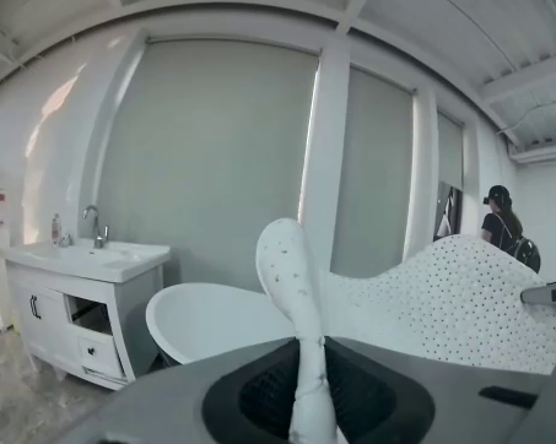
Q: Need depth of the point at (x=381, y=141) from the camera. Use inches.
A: approx. 54.5 inches
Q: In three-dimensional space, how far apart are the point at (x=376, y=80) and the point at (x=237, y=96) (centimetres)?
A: approx. 125.1 centimetres
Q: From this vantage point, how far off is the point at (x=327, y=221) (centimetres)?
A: approx. 119.2 centimetres
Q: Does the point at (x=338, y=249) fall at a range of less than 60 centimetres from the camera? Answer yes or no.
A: no
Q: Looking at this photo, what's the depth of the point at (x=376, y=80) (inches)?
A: approx. 54.5 inches
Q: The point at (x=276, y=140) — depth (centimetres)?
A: approx. 128.9 centimetres
